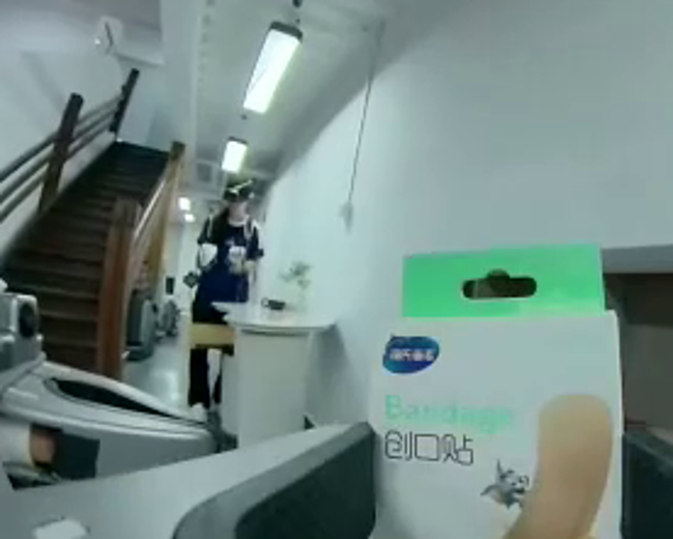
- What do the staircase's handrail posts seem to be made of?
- Brown wood
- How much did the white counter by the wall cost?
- I can't tell the counter's price from a photo.
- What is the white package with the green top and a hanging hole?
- A box of bandages
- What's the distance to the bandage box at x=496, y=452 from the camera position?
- 8cm.
